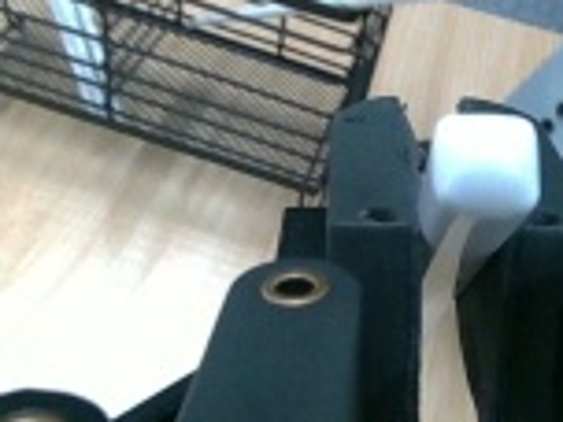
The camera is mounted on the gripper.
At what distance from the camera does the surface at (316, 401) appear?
6.2 cm.
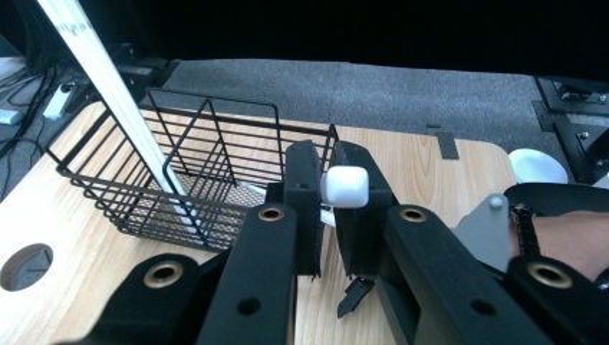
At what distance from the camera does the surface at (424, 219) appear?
7.5 cm.
